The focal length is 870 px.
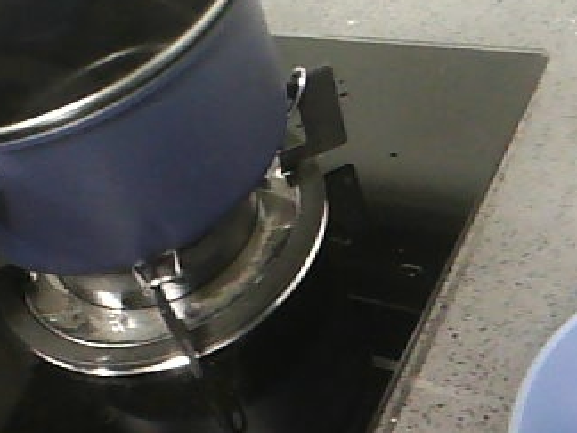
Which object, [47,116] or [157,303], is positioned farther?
[157,303]

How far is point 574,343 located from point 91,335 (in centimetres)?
22.3

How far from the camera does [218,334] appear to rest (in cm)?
39.3

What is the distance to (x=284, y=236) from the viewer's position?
42.5 centimetres

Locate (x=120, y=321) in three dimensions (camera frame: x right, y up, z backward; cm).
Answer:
(-8.1, -5.0, -41.1)

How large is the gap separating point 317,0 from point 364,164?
16.9 cm

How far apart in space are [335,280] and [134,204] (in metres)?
0.119

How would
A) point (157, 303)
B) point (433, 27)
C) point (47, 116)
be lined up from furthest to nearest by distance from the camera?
point (433, 27) > point (157, 303) > point (47, 116)

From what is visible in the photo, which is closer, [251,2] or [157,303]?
[251,2]

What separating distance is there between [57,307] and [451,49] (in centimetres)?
26.0

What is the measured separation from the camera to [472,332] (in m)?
0.377

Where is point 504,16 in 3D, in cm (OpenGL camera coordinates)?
(12.3, 11.3, -52.1)

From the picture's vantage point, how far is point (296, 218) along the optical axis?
0.430 meters

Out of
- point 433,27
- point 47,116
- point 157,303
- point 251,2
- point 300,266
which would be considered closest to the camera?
point 47,116

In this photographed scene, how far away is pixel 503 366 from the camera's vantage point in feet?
1.187

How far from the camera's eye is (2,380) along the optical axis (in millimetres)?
417

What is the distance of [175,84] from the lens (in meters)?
0.310

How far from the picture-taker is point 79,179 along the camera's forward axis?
31.5cm

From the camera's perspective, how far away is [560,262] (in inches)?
15.40

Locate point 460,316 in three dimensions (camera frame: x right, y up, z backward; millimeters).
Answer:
(75, -44, -385)

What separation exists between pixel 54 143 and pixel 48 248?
0.196 feet

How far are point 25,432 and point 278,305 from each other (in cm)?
13.1
